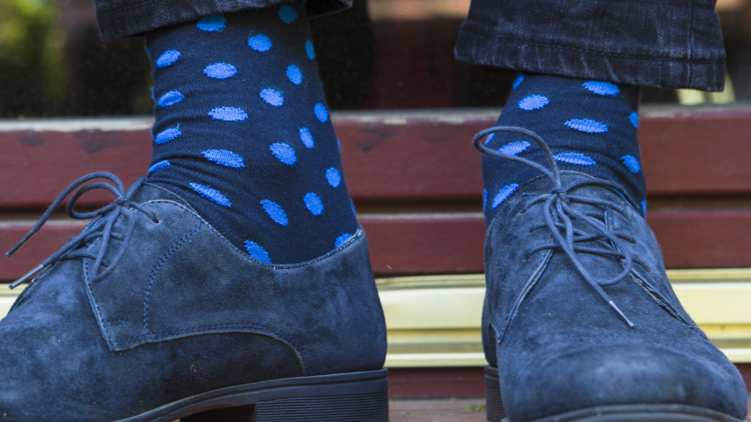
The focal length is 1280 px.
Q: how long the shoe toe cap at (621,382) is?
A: 97 millimeters
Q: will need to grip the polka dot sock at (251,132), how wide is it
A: 93 millimeters
